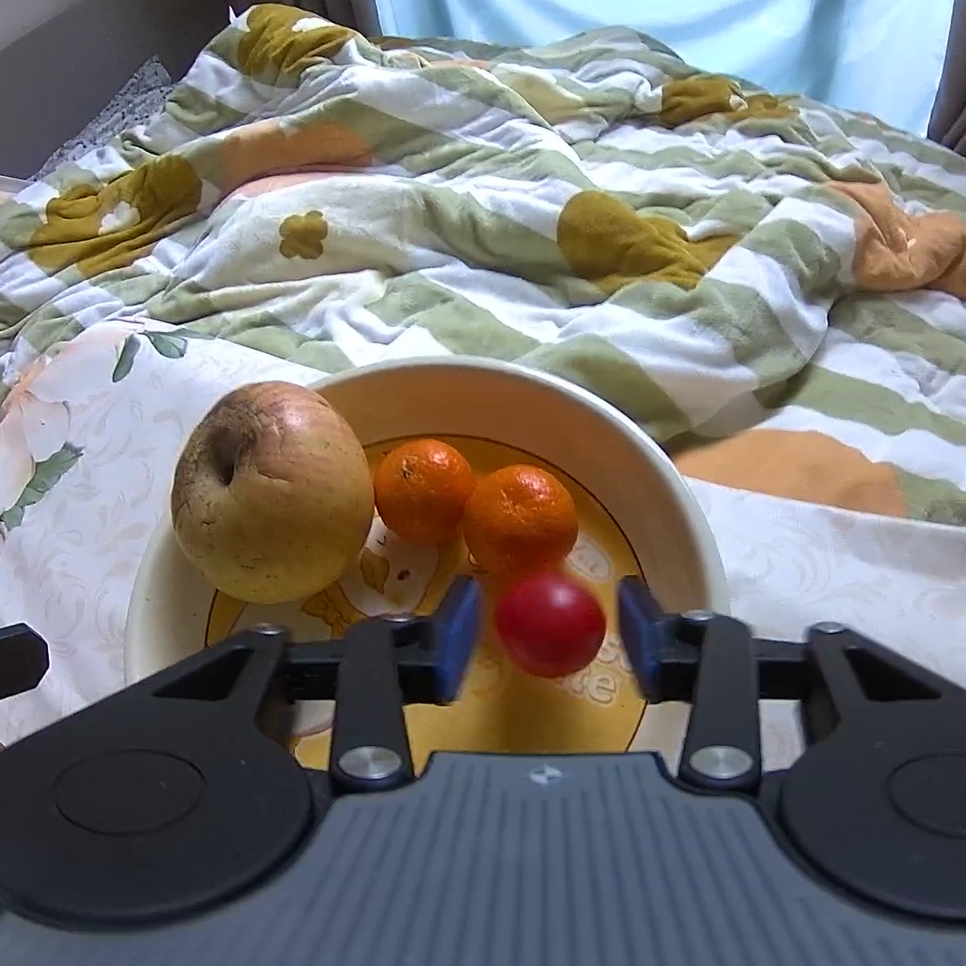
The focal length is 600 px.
Prompt: what's the real distance the cream bowl at (536, 389) to the large wrinkled apple at (272, 493)
A. 104 cm B. 47 cm C. 22 cm D. 10 cm
Response: D. 10 cm

Prompt: Teleop here, how wide is the small red fruit so I can set the jaws? No need to be exact.
Response: 3 cm

Prompt: How far away does the crumpled striped blanket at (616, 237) sit from the point where this was shot?
A. 12 cm B. 26 cm C. 116 cm D. 55 cm
Response: D. 55 cm

Prompt: Tell me which of the small red fruit and the cream bowl sits nearer to the lens.
A. the cream bowl B. the small red fruit
Response: B. the small red fruit

